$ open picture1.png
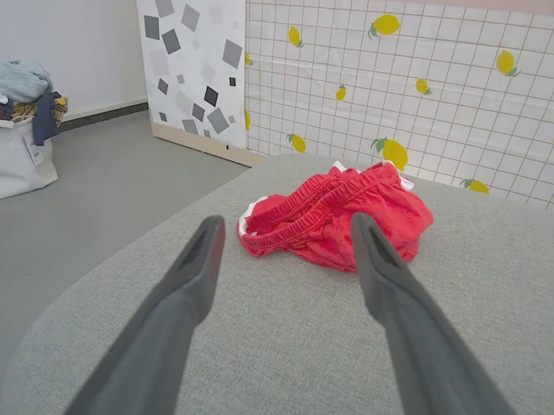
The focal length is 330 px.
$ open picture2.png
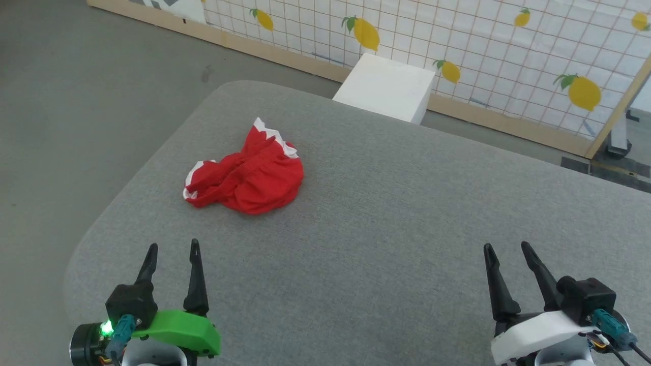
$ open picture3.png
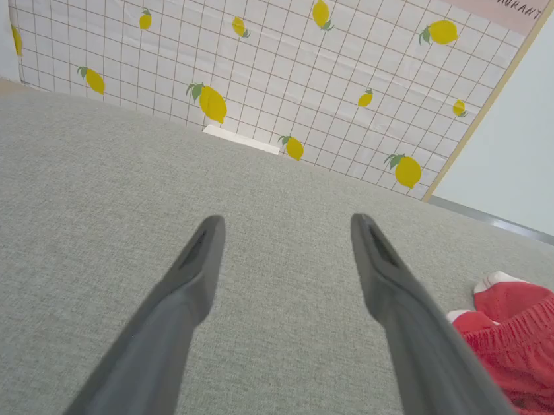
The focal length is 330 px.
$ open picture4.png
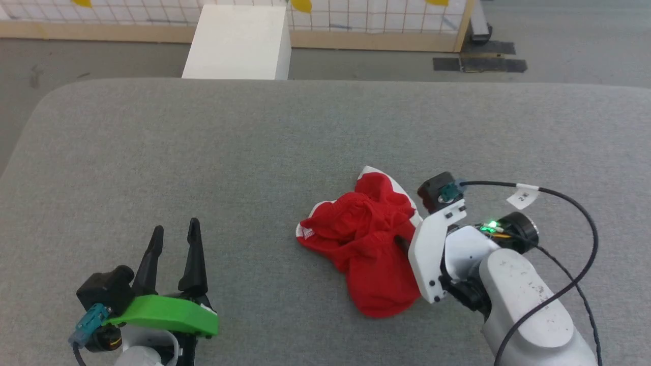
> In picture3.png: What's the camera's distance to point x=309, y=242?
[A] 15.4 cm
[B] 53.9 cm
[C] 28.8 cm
C
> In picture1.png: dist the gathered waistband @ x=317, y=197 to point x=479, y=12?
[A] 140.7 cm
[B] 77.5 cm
B
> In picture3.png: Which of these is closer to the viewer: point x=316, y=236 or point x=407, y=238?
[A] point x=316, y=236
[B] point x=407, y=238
A
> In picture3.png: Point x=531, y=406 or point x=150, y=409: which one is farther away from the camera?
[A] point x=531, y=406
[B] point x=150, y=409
A
